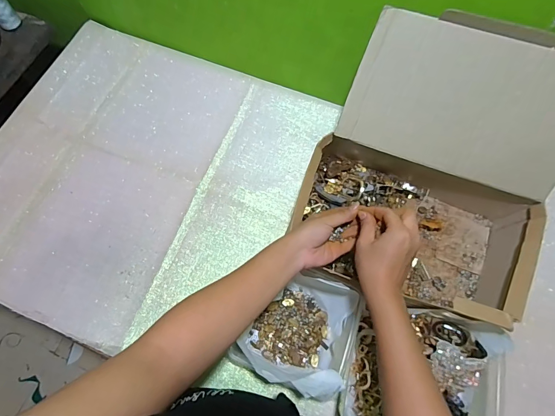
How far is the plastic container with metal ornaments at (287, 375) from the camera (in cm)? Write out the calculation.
Opposite edges: (236, 341), (343, 386)
Real span ≈ 17.1 cm
Span in the image = √((343 − 236)² + (386 − 341)²) = 116 px
Focal length ≈ 340 px
Depth = focal length × real span / span in the image = 340 × 17.1 / 116 = 50.1 cm
